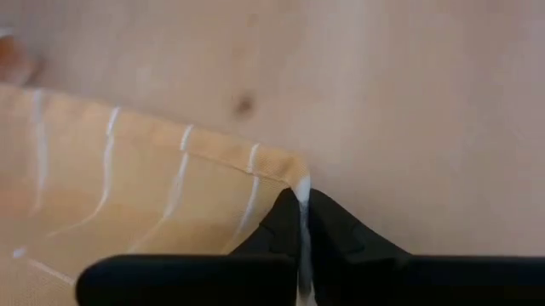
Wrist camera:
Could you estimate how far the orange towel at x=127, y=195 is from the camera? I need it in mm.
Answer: Approx. 124 mm.
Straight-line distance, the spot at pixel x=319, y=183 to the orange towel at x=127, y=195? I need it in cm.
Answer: Approx. 8.6 cm.
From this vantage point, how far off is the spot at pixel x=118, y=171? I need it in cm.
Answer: Approx. 12.4 cm.
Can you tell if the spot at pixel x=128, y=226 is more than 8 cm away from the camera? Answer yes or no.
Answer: Yes.
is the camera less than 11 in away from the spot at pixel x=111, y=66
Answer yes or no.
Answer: Yes.
